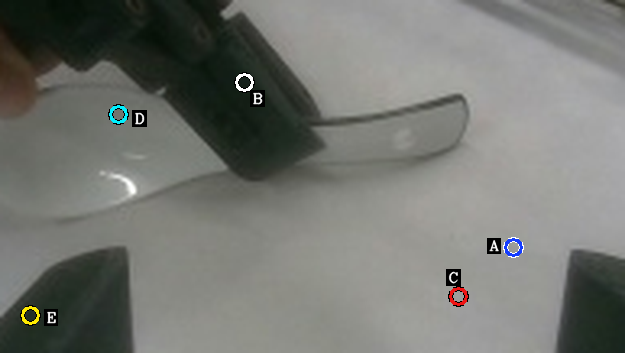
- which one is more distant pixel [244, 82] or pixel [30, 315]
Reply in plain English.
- pixel [244, 82]
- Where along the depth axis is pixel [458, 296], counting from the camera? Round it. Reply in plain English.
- Somewhere near 18cm.
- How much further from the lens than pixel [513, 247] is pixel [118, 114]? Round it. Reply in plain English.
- Just about 4cm.
